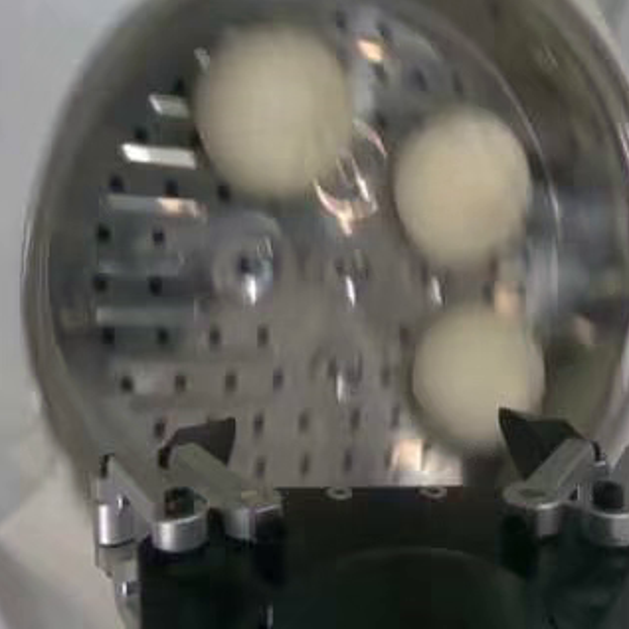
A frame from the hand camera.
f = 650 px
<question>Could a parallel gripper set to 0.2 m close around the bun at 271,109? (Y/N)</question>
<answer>Y</answer>
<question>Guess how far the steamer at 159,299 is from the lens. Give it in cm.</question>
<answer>30.8</answer>
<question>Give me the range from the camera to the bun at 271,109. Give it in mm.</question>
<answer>276</answer>
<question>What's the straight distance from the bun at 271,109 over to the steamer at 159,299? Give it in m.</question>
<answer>0.104</answer>
